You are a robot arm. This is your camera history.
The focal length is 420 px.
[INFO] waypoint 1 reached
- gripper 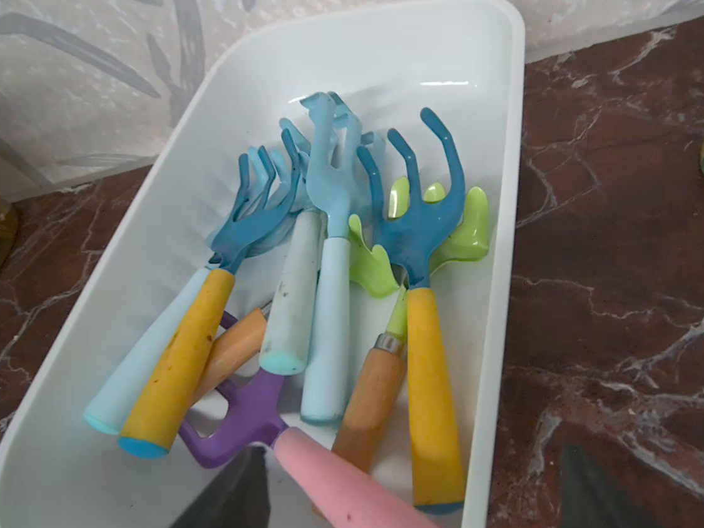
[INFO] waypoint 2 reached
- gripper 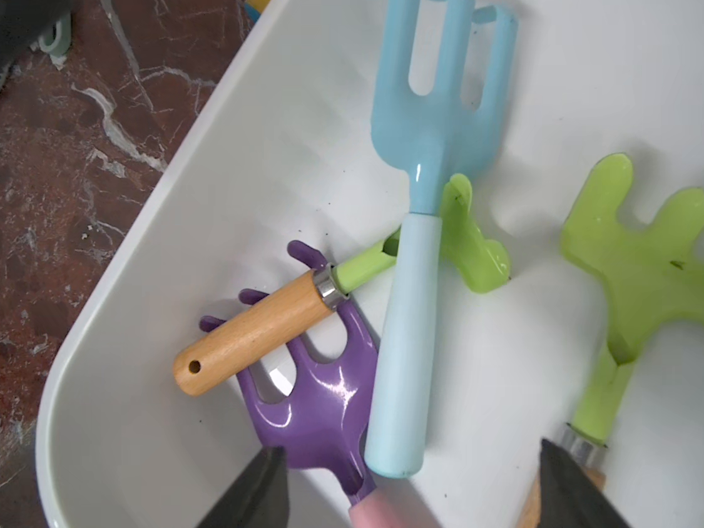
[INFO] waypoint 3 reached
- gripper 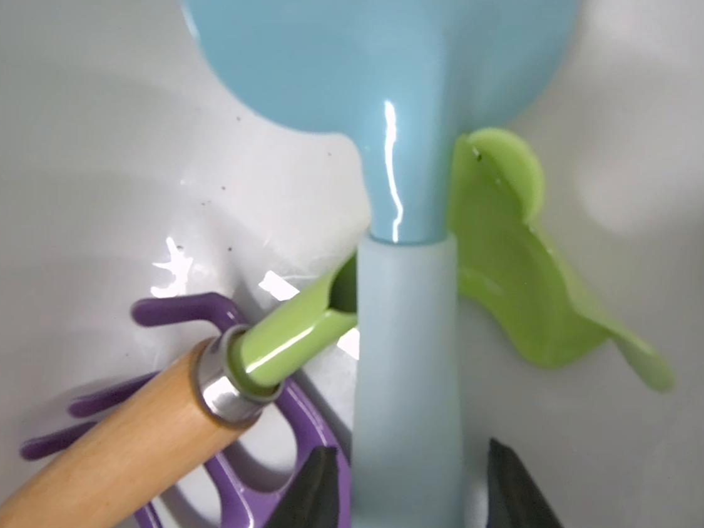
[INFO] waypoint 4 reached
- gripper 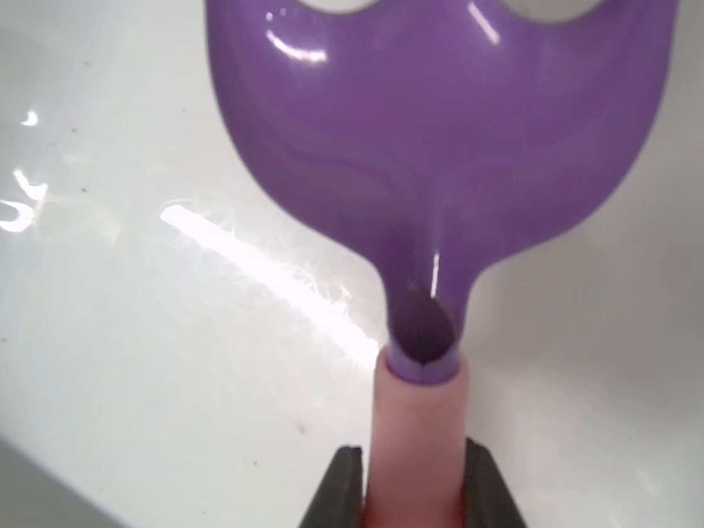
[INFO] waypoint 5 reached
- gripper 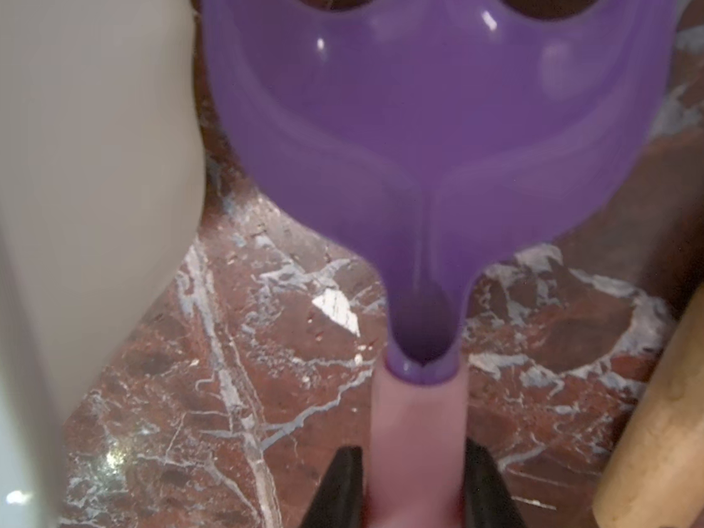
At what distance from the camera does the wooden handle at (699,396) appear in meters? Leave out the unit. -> 0.09
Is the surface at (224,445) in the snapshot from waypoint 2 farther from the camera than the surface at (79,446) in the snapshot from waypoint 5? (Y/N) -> Y
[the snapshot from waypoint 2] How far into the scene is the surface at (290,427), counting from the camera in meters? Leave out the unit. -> 0.21
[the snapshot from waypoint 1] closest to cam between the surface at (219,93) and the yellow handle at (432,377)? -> yellow handle at (432,377)
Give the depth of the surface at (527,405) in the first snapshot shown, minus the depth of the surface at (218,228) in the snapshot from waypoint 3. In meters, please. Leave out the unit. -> 0.11
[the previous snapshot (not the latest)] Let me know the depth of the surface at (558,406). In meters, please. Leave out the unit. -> 0.12
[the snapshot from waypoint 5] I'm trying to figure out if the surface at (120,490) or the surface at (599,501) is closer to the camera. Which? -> surface at (599,501)
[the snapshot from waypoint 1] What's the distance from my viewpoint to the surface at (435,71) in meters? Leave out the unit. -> 0.33
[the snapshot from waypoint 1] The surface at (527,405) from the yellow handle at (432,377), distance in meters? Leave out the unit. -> 0.06
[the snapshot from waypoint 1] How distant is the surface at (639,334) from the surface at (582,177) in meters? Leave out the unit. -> 0.10
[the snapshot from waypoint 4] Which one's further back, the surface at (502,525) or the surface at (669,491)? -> surface at (669,491)
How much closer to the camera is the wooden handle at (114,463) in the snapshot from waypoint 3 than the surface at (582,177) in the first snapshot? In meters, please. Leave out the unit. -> 0.16
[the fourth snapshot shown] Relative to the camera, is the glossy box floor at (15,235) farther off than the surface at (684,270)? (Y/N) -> Y
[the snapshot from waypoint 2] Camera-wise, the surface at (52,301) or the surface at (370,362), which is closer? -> surface at (370,362)
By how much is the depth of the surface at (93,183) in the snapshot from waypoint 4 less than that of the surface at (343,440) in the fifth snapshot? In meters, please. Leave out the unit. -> 0.03
